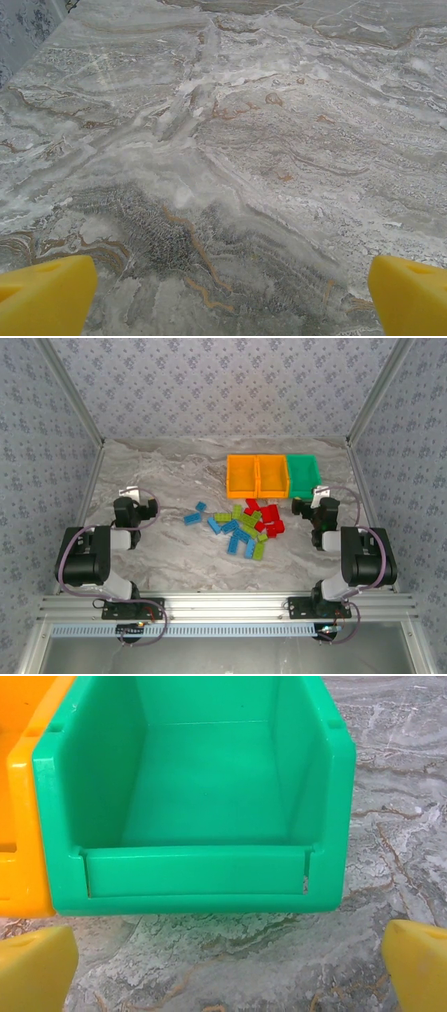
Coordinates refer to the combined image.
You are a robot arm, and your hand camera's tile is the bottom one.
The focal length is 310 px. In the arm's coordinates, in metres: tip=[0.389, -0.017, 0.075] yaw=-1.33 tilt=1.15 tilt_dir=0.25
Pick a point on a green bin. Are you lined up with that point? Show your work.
Green bin: pixel (201, 780)
Going straight down, the gripper lands at: (232, 986)
Gap right in the image ~ -0.018 m
Gap up in the image ~ 0.126 m
Image right, in the arm's axes = (cos(yaw), sin(yaw)) = (cos(-1.33), sin(-1.33)) = (0.238, -0.971)
Image up, in the arm's axes = (-sin(yaw), cos(yaw)) = (0.971, 0.238)
Move = gap right * image right + gap up * image up = -0.018 * (0.238, -0.971) + 0.126 * (0.971, 0.238) = (0.118, 0.047) m
New position = tip + move = (0.389, -0.017) + (0.118, 0.047) = (0.507, 0.030) m
Length of the move = sqrt(0.118**2 + 0.047**2) = 0.127 m
Lined up (within 0.02 m)? 0.127 >= 0.02, so no
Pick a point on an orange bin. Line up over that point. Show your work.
Orange bin: pixel (2, 788)
Going straight down, the gripper lands at: (232, 986)
Gap right in the image ~ -0.156 m
Gap up in the image ~ 0.123 m
Image right, in the arm's axes = (cos(yaw), sin(yaw)) = (cos(-1.33), sin(-1.33)) = (0.238, -0.971)
Image up, in the arm's axes = (-sin(yaw), cos(yaw)) = (0.971, 0.238)
Move = gap right * image right + gap up * image up = -0.156 * (0.238, -0.971) + 0.123 * (0.971, 0.238) = (0.082, 0.181) m
New position = tip + move = (0.389, -0.017) + (0.082, 0.181) = (0.471, 0.164) m
Length of the move = sqrt(0.082**2 + 0.181**2) = 0.199 m
Lined up before the move (within 0.02 m)? 0.199 >= 0.02, so no
